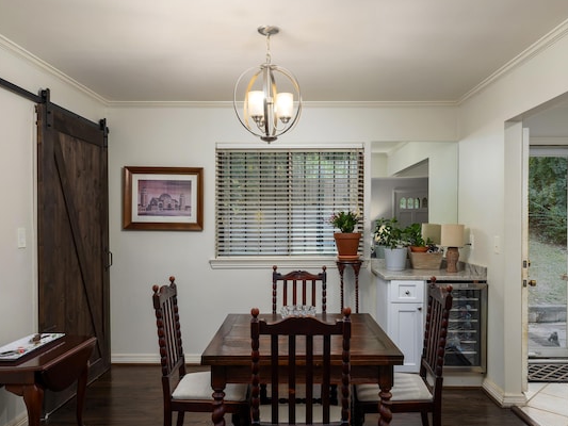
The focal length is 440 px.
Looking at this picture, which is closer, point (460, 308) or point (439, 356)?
point (439, 356)

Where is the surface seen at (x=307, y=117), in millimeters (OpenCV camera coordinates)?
(228, -919, 4294)

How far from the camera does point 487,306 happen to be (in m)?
3.60

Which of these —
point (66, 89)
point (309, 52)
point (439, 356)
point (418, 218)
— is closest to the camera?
point (439, 356)

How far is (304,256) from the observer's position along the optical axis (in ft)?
14.1

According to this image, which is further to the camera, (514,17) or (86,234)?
(86,234)

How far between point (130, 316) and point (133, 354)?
14.1 inches

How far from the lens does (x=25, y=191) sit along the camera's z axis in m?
3.04

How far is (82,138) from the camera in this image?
147 inches

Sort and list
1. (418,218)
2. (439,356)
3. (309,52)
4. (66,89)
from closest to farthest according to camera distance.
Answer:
(439,356) → (309,52) → (66,89) → (418,218)

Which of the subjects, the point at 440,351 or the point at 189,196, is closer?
the point at 440,351

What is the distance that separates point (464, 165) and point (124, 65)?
302cm

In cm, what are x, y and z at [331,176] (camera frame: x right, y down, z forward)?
(47, -36, 433)

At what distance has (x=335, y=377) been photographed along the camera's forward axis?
2158mm

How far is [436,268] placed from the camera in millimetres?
4015

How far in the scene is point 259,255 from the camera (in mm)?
4323

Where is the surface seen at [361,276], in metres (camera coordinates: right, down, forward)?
(0.75, 0.61, 4.27)

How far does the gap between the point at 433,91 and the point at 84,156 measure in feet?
9.93

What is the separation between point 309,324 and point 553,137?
12.0 ft

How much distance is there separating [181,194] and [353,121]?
1788 millimetres

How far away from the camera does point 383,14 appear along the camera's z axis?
7.87 feet

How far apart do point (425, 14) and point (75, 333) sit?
340 centimetres

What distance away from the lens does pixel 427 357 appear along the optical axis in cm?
253
